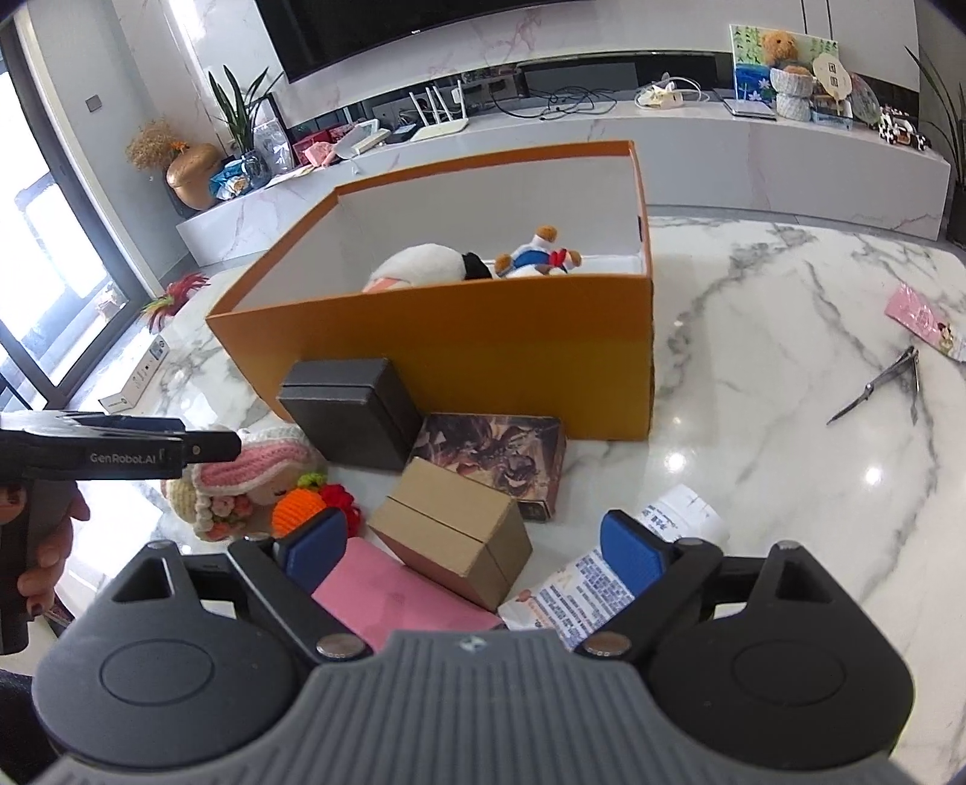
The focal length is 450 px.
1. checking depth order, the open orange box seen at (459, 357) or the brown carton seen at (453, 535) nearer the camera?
brown carton
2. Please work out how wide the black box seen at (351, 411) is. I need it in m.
0.081
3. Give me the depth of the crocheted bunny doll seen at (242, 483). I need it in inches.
9.8
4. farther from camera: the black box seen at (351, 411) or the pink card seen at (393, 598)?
black box
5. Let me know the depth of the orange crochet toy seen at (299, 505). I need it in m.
0.242
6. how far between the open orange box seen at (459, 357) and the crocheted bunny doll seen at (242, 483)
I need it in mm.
154
